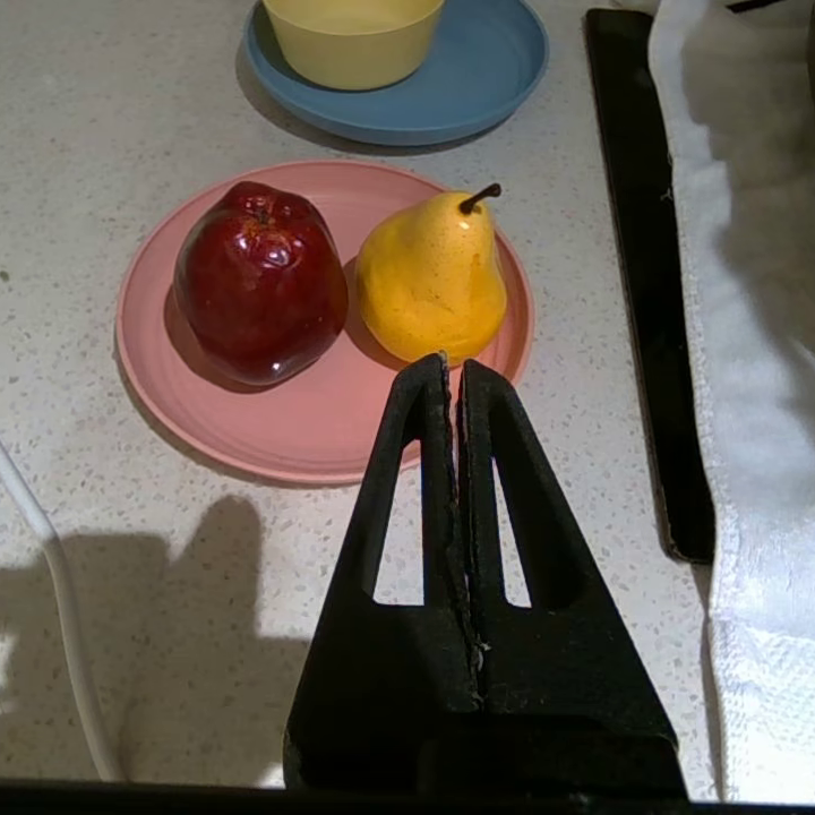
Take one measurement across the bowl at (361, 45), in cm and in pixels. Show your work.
Real size: about 9.4 cm
Endpoints: (280, 45), (429, 45)
Size in the image = 429 - 280 = 149 px
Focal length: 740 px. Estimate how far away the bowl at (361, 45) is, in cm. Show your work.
Depth = focal length * real size / size in the image = 740 * 9.4 / 149 = 46.7 cm
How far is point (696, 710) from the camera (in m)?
0.29
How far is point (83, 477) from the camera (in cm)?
32.1
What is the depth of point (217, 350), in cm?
30.5
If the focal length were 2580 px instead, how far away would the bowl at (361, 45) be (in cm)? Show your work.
Depth = focal length * real size / size in the image = 2580 * 9.4 / 149 = 162.8 cm
